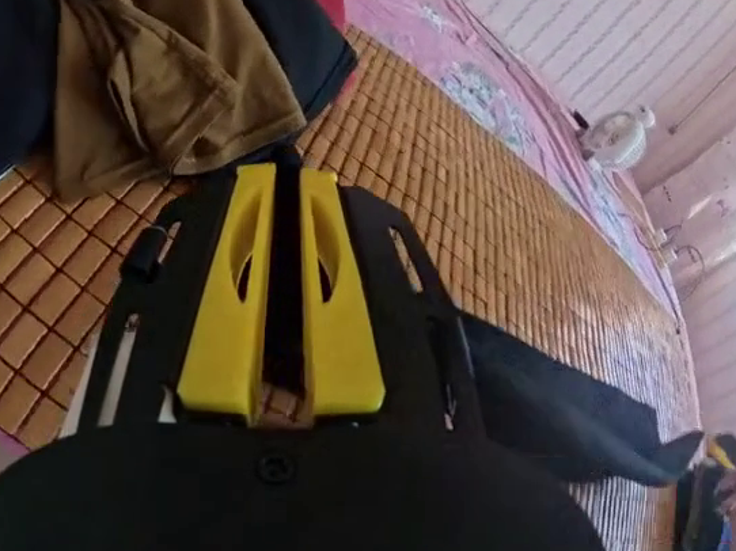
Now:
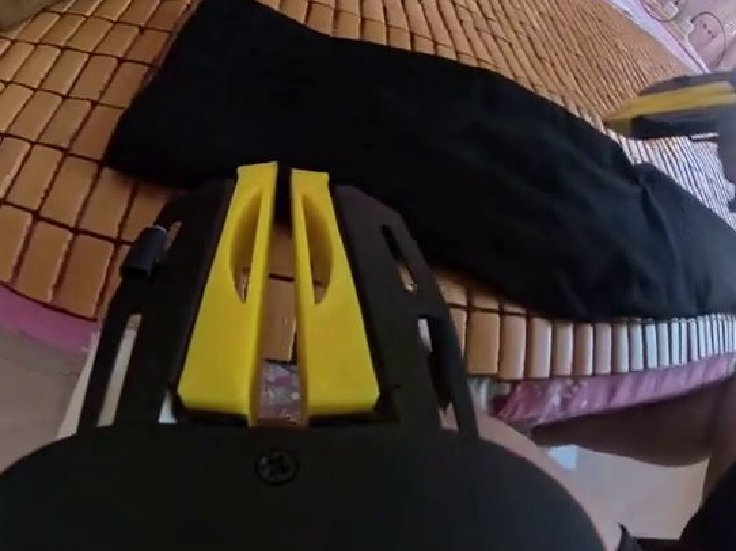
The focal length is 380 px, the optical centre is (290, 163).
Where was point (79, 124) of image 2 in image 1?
hidden
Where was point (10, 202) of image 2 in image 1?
[51, 397]
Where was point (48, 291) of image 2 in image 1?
hidden
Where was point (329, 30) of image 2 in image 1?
hidden
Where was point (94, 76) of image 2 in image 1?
hidden
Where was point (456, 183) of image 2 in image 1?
hidden
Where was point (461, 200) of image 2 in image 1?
hidden
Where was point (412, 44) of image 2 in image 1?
hidden
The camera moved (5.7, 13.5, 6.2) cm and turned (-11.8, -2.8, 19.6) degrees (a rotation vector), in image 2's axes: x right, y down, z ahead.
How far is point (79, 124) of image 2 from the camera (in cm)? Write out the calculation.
Same point in image 1: hidden, so can't triangulate
Depth ≈ 20.9 cm
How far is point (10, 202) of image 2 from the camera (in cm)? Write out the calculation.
Same point in image 1: (51, 397)
Lens distortion: too large to triangulate
Depth ≈ 17.3 cm
